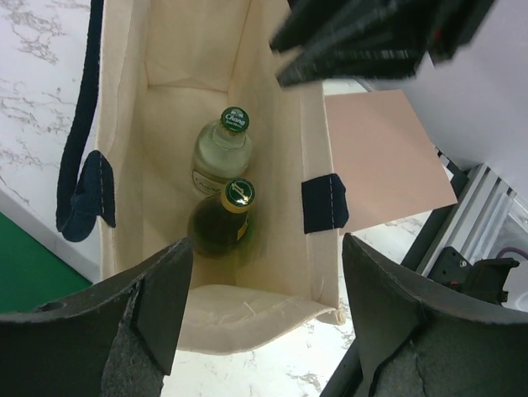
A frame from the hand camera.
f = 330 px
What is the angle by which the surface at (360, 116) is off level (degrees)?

~3 degrees.

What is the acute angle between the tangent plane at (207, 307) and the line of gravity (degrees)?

~17 degrees.

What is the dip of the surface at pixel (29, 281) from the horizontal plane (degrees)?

~4 degrees.

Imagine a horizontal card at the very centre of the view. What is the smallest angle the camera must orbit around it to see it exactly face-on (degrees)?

~24 degrees.

